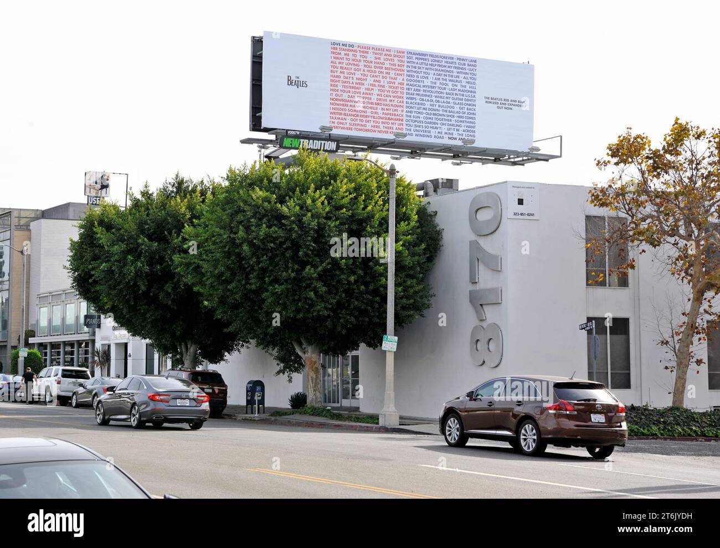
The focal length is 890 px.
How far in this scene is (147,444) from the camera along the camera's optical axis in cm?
1839

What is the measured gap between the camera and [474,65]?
42.9 m

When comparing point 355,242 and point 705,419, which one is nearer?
point 705,419

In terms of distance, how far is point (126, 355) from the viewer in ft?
191

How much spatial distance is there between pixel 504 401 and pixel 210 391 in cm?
1672

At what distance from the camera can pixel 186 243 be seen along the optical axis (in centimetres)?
3466

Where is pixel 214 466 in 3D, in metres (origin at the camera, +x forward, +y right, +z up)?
(14.29, -2.35, -3.11)

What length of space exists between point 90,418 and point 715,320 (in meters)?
20.5

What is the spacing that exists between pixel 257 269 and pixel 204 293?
165 inches

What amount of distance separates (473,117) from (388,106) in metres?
4.54

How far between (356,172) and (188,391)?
421 inches

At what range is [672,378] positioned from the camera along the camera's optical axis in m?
31.4

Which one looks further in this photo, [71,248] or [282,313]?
[71,248]

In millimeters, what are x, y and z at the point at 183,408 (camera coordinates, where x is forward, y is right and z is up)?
(23578, -4712, -3591)

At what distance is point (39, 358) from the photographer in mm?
68062

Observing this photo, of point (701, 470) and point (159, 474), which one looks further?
point (701, 470)

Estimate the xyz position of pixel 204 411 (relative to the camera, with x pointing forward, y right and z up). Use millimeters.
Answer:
(23938, -4200, -3721)

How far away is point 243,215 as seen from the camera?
96.5ft

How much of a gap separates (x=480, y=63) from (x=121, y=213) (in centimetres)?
1847

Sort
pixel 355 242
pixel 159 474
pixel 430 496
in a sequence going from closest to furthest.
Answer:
1. pixel 430 496
2. pixel 159 474
3. pixel 355 242

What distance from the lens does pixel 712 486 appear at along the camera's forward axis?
1314cm

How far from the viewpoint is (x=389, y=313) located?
1057 inches

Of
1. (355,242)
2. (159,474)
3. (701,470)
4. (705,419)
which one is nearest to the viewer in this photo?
(159,474)
